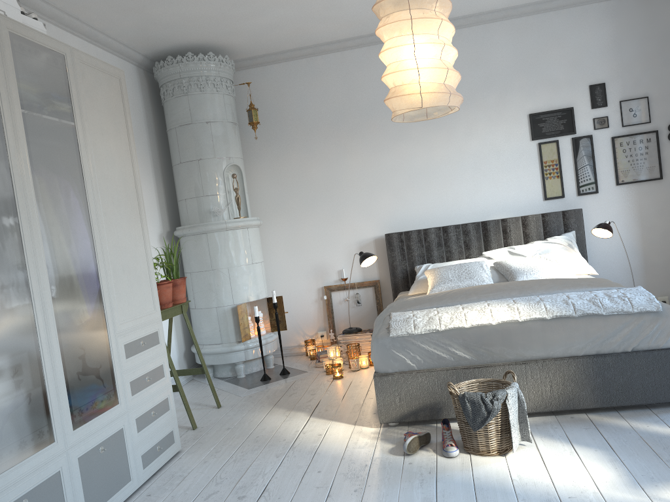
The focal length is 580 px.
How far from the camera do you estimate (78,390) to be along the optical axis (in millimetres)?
3066

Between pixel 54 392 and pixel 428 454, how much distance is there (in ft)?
5.62

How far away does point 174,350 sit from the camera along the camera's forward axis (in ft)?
16.4

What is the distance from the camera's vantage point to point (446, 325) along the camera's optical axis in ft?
10.4

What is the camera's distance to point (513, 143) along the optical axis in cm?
510

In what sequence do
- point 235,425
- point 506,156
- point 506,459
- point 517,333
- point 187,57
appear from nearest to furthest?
point 506,459, point 517,333, point 235,425, point 187,57, point 506,156

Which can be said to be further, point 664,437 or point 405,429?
point 405,429

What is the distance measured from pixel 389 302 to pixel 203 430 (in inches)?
90.5

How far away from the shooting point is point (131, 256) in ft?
10.1

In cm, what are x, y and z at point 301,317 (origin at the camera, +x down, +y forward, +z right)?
(54, 555, -32)

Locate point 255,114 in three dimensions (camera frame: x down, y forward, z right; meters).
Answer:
(-1.31, 5.13, -0.70)

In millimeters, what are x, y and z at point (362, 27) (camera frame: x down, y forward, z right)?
(-1996, 4947, 237)

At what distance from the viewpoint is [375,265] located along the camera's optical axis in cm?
539

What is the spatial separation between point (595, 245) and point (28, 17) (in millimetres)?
4490

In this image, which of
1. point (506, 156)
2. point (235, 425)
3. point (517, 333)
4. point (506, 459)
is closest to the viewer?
point (506, 459)

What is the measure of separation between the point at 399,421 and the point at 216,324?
2171 mm

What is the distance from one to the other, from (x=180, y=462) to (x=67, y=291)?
1.12 meters

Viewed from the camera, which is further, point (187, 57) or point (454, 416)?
point (187, 57)

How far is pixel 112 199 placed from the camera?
2.96 m

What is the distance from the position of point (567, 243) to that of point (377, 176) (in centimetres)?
174

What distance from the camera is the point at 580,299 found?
3143 millimetres

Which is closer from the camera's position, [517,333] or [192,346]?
[517,333]

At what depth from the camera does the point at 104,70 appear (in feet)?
9.92
